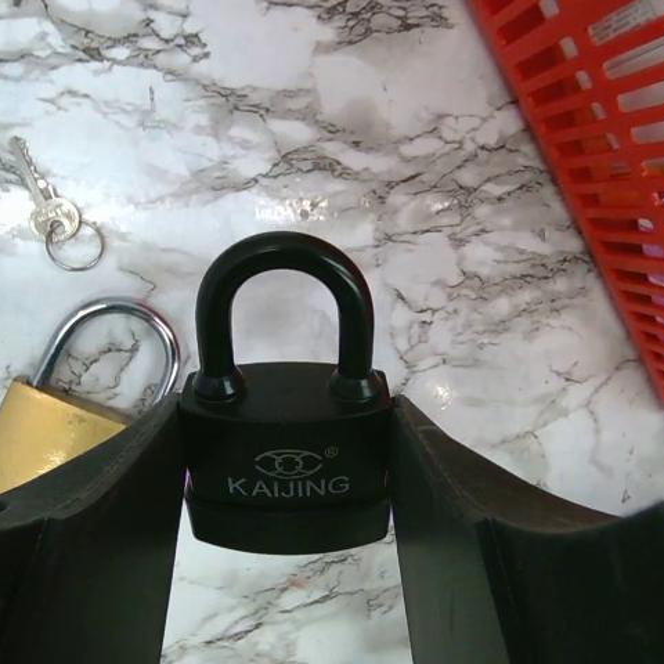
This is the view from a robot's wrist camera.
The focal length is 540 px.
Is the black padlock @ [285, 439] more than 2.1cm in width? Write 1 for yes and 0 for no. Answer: 1
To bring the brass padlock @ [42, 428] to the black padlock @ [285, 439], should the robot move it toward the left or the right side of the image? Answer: right
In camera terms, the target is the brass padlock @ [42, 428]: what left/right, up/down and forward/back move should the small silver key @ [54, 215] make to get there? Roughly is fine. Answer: left 0cm / down 9cm / back 0cm
